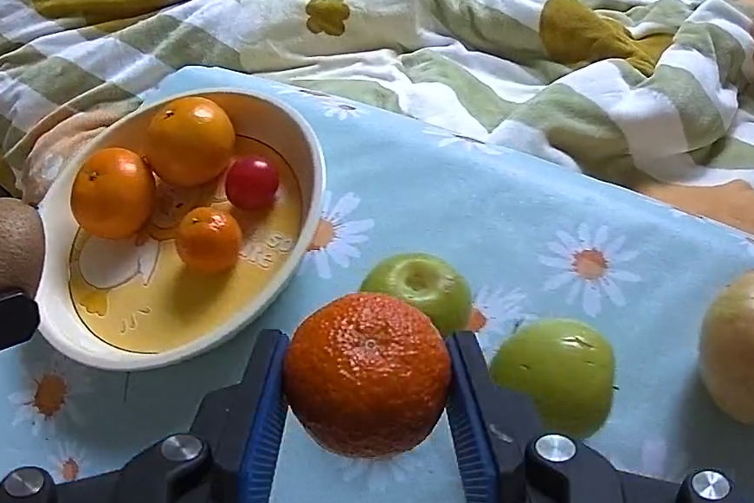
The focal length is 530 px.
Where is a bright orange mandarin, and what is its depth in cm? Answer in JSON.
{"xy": [367, 375], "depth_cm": 10.2}
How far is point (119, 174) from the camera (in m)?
0.29
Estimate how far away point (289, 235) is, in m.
0.30
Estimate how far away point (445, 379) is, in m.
0.11
